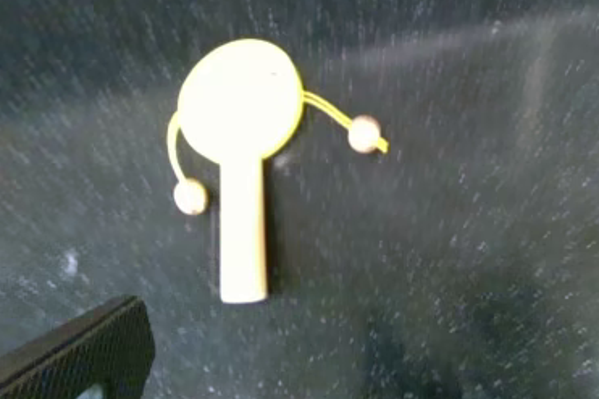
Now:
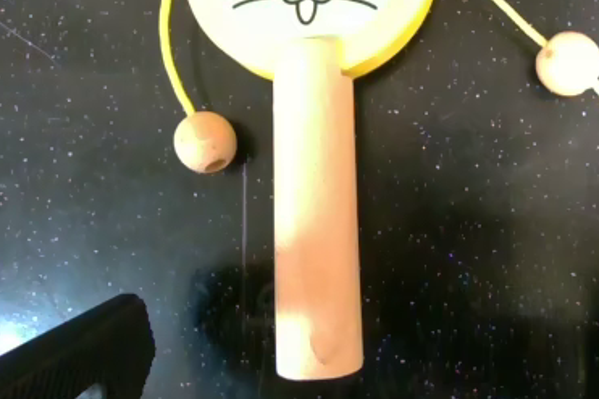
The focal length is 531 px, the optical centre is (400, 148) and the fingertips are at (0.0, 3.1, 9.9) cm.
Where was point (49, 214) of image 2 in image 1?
[114, 248]
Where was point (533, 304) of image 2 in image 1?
[361, 260]
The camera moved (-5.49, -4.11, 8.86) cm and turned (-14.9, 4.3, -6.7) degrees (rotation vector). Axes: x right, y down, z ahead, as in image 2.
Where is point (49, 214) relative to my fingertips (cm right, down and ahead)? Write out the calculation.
Match in image 1: (114, 248)
Lens distortion: small
Without the rotation = (114, 248) rotated by (14.9, -4.3, 6.7) degrees = (60, 73)
Shift in y = 73 - 214 = -141 px
Pixels from centre = 73 - 148 = -75 px
Depth = (focal length * move down - pixels from centre * move ahead) / shift = (531 * (-4.11) - (-75) * 8.86) / (-141) = (-2182.41 - (-664.5)) / (-141) = -1517.91 / (-141) = 10.8 cm
Right of the camera = (x - centre x) * depth / focal length = (49 - 400) * 10.8 / 531 = -7.1 cm
Down from the camera = (y - centre y) * depth / focal length = (214 - 148) * 10.8 / 531 = 1.3 cm
From the fingertips = (right, down, depth) - fingertips = (-7.1, 1.3, 10.8) - (0.0, 3.1, 9.9) = (-7.1, -1.8, 0.9) cm
Would the fingertips close on that exact spot? no
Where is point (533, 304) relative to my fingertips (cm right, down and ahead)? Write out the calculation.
Match in image 1: (361, 260)
Lens distortion: small
Without the rotation = (361, 260) rotated by (14.9, -4.3, 6.7) degrees = (317, 113)
Shift in x = 317 - 533 = -216 px
Pixels from centre = 317 - 400 = -83 px
Depth = (focal length * move right - pixels from centre * move ahead) / shift = (531 * (-5.49) - (-83) * 8.86) / (-216) = (-2915.19 - (-735.38)) / (-216) = -2179.81 / (-216) = 10.1 cm
Right of the camera = (x - centre x) * depth / focal length = (533 - 400) * 10.1 / 531 = 2.5 cm
Down from the camera = (y - centre y) * depth / focal length = (304 - 148) * 10.1 / 531 = 3.0 cm
From the fingertips = (right, down, depth) - fingertips = (2.5, 3.0, 10.1) - (0.0, 3.1, 9.9) = (2.5, -0.1, 0.2) cm
Would the fingertips close on that exact spot? maybe
